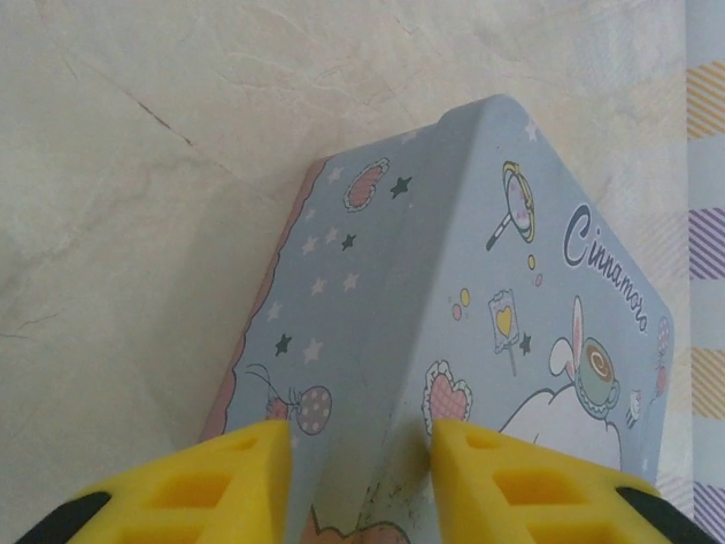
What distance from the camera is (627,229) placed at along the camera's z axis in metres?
0.388

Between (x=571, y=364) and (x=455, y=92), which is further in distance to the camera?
(x=455, y=92)

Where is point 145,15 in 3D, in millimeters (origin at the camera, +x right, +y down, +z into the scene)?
(-62, -73, 126)

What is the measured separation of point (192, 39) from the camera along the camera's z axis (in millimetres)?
135

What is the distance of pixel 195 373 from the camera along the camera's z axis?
136 millimetres

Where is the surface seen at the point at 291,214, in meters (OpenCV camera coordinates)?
(-0.025, -0.020, 0.158)

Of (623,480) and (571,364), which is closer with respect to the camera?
(623,480)

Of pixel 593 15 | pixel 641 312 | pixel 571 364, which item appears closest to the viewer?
pixel 571 364

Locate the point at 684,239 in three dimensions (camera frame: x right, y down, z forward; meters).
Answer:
(0.365, -0.037, 0.512)

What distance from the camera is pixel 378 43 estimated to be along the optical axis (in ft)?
0.616

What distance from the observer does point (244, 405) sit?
0.415 ft

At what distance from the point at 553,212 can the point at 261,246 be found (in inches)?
3.60

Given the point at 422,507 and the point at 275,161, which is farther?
the point at 275,161

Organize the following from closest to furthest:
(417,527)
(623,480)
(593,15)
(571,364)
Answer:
(623,480) < (417,527) < (571,364) < (593,15)

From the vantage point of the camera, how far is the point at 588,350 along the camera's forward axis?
0.479 ft

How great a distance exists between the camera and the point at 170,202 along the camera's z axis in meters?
0.131

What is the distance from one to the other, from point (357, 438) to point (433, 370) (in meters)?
0.021

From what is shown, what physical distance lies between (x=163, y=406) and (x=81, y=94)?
88mm

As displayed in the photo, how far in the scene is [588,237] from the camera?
145mm

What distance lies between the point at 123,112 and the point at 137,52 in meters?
0.018

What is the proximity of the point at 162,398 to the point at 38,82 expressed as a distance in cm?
8.9

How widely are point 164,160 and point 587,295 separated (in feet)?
0.448

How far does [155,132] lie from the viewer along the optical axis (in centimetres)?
12.8
